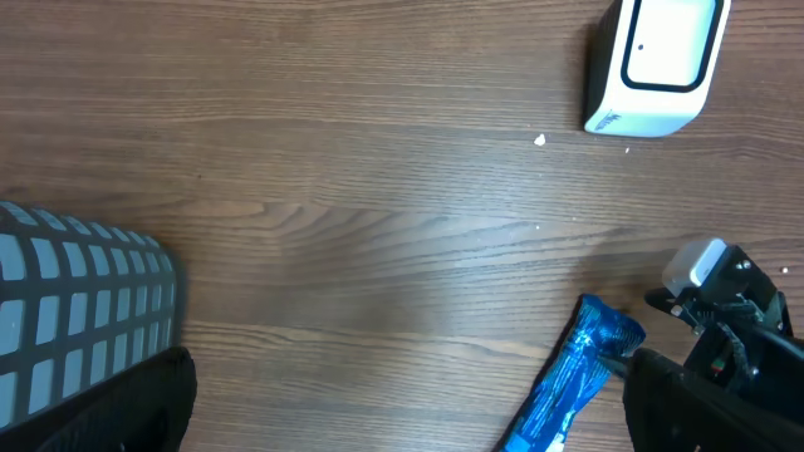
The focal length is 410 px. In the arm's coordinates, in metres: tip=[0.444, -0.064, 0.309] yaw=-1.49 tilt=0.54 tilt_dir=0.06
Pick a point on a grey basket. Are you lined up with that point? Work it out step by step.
Grey basket: at (91, 306)
Going straight down, the gripper lands at: (398, 289)
Offset right in the image ≈ -0.195 m
Offset up in the image ≈ -0.003 m
Image right, in the arm's axes = (cos(yaw), sin(yaw)) = (cos(-1.49), sin(-1.49)) = (0.081, -0.997)
Image up, in the arm's axes = (-sin(yaw), cos(yaw)) = (0.997, 0.081)
Move = offset right × image right + offset up × image up = -0.195 × (0.081, -0.997) + (-0.003) × (0.997, 0.081) = (-0.019, 0.194) m
Target = tip + move = (0.444, -0.064) + (-0.019, 0.194) = (0.425, 0.130) m
Distance to move = √((-0.019)² + 0.194²) = 0.195 m
Lined up (within 0.02 m)? 0.195 ≥ 0.02, so no
